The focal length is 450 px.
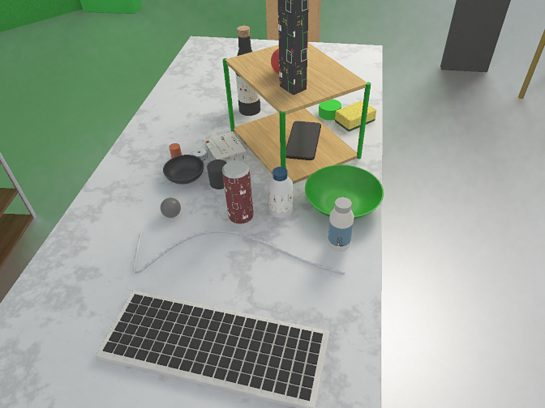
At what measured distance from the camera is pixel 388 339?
143.9cm

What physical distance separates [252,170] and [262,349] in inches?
18.44

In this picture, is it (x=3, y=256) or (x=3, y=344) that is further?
(x=3, y=256)

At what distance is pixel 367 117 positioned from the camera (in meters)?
1.17

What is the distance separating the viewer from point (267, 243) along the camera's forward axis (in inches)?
35.10

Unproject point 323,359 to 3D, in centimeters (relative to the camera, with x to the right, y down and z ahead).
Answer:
(8.1, 24.5, 70.6)

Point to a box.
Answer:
[225,147]

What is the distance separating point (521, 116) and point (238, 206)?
2019mm

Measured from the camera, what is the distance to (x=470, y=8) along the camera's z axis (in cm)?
242.7

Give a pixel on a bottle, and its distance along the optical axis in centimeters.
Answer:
(341, 225), 82.6 centimeters

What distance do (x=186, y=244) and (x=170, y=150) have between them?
0.919 feet

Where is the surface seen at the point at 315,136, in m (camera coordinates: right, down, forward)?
(0.109, -0.170, 1.127)

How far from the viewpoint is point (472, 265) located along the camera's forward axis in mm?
1641

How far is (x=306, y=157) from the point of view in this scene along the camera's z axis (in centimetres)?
106.7

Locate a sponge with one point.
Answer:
[354,116]

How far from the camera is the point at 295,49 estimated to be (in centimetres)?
85.8

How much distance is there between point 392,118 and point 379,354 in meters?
1.81

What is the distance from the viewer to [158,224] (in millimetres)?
947

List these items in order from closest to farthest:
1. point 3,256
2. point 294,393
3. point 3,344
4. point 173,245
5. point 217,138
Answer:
1. point 294,393
2. point 3,344
3. point 173,245
4. point 217,138
5. point 3,256

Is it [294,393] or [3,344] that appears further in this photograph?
[3,344]
